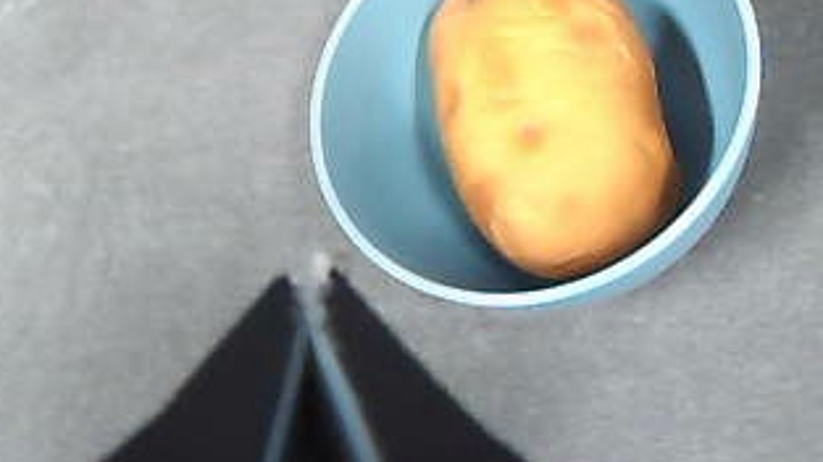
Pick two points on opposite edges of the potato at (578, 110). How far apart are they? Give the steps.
Physical size ≈ 5.8 cm
Endpoints: (439, 142), (659, 92)
Apparent size = √((659 - 439)² + (142 - 92)²) = 226 px
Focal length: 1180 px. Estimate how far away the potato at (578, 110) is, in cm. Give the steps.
Distance = focal length · physical size / apparent size = 1180 · 5.8 / 226 = 30.3 cm
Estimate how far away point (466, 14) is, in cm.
32.4
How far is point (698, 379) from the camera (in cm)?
31.0
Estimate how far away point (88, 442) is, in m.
0.385
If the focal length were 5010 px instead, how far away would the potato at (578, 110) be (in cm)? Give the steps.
Distance = focal length · physical size / apparent size = 5010 · 5.8 / 226 = 128.6 cm
